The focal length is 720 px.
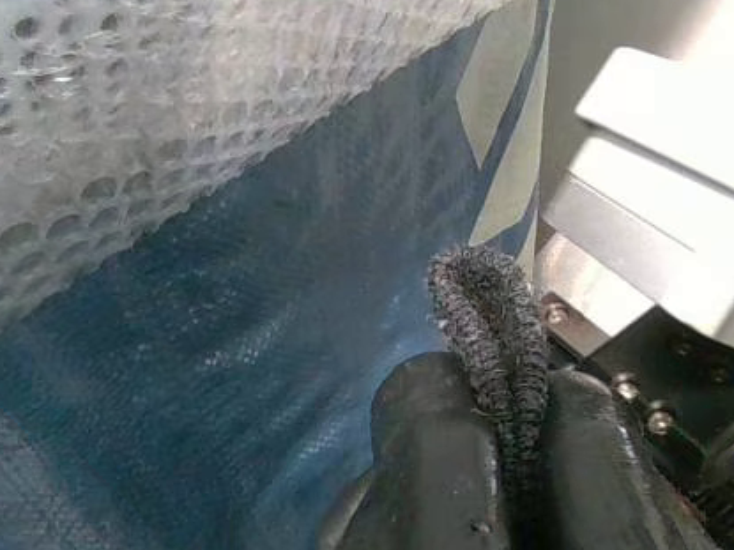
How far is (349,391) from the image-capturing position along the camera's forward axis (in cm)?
29.0

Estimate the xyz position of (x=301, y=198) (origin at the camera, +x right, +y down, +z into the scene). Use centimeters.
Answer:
(-1.8, -2.2, 21.5)

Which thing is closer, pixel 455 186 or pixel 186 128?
pixel 186 128

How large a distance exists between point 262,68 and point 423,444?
0.366 ft

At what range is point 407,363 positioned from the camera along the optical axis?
84 millimetres

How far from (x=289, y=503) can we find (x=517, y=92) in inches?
7.62

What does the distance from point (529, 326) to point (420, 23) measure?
0.458ft

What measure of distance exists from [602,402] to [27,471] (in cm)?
15.8

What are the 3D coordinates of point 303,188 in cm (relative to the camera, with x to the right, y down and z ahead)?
(-1.8, -2.5, 21.3)

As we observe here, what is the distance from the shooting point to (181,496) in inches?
9.22

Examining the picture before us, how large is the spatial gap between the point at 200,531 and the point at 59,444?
3.04 inches

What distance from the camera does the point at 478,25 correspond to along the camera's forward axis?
226 mm

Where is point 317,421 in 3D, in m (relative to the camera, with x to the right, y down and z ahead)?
(-0.019, 0.057, 0.279)

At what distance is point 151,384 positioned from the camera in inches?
8.06

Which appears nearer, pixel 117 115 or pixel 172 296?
pixel 117 115

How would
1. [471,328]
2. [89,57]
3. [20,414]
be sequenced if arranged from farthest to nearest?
[20,414] > [89,57] > [471,328]

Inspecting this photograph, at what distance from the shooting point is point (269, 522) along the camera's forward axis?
277 mm

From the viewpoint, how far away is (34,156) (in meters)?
0.13

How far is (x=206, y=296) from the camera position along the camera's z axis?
0.20m

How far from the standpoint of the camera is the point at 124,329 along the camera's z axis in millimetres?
186

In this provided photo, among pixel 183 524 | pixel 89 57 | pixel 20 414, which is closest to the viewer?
pixel 89 57

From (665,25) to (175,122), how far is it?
0.33m

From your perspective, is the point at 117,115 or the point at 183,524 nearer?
the point at 117,115
